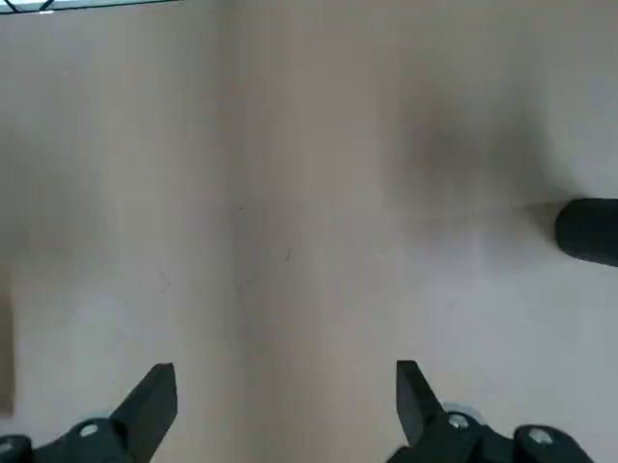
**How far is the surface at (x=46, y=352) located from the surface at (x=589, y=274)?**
33.5 inches

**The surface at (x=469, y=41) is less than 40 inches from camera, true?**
yes

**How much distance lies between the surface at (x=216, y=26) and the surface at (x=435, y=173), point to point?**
15.1 inches

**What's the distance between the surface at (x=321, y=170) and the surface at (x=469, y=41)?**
11.3 inches

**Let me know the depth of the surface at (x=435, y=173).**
22.1 inches

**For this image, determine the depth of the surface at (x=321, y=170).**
21.9 inches

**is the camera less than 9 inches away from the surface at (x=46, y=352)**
no

